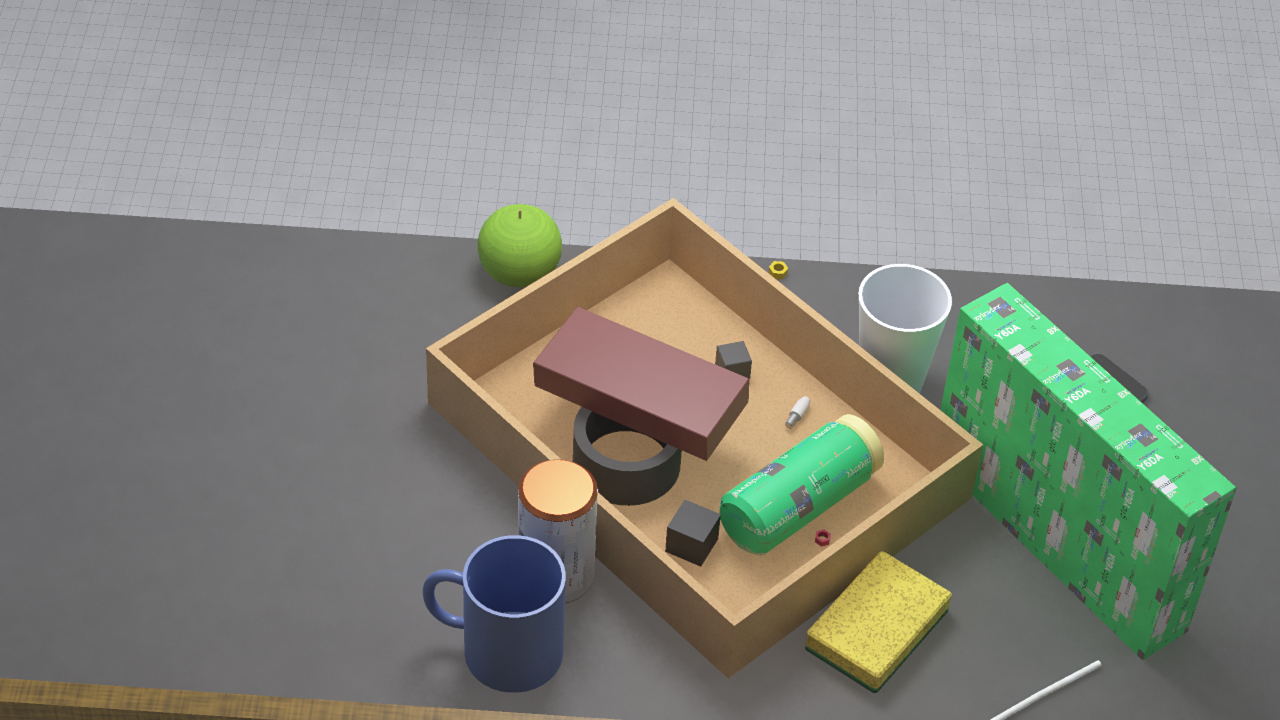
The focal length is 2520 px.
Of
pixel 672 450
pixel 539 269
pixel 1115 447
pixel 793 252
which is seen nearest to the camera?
pixel 1115 447

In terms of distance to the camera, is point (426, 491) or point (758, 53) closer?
point (426, 491)

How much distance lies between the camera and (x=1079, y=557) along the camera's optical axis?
2.157 meters

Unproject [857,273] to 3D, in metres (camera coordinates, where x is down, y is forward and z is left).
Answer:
(-0.084, 2.440, -0.210)

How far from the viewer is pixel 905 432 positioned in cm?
227.1

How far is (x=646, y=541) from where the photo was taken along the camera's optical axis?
211.5cm

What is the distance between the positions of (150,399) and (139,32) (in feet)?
4.910

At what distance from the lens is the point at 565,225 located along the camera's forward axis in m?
3.443

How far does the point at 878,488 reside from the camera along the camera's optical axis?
7.404 feet

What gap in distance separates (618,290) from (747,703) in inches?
18.90

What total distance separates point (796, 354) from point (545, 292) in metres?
0.241

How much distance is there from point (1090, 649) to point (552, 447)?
0.507 m

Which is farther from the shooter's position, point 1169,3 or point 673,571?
point 1169,3

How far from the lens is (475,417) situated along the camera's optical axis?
2243mm

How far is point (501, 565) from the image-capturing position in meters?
2.098

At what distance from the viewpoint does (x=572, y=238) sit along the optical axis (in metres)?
3.427

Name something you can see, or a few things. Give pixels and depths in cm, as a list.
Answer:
- cup [903,319]: 232.9 cm
- can [562,517]: 207.1 cm

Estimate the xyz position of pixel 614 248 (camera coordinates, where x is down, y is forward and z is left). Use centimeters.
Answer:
(-10.4, 235.7, 2.4)
